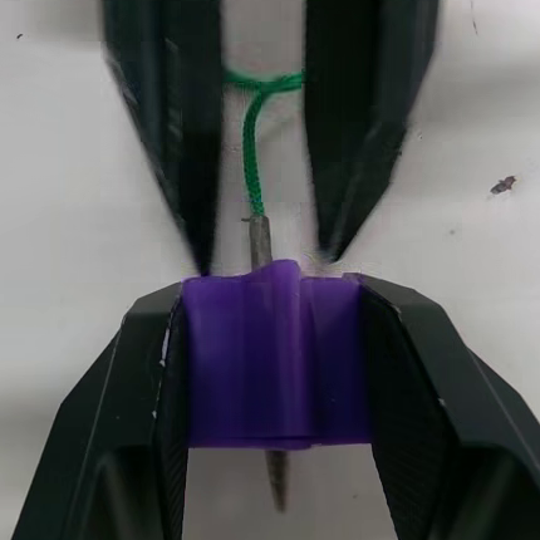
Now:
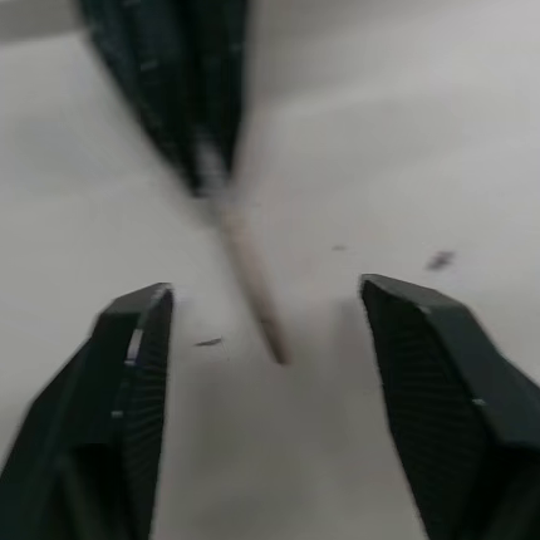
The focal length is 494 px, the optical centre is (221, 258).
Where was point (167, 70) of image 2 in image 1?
moved
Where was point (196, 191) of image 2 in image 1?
moved
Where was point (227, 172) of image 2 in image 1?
moved
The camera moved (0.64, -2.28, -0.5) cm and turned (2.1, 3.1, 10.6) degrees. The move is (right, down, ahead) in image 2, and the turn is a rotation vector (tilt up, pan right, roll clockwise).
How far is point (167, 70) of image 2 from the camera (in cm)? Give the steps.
In image 1: it moved, so can't triangulate
Depth by eye ≈ 10.4 cm
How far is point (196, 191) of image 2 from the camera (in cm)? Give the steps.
In image 1: it moved, so can't triangulate
Depth by eye ≈ 11.4 cm
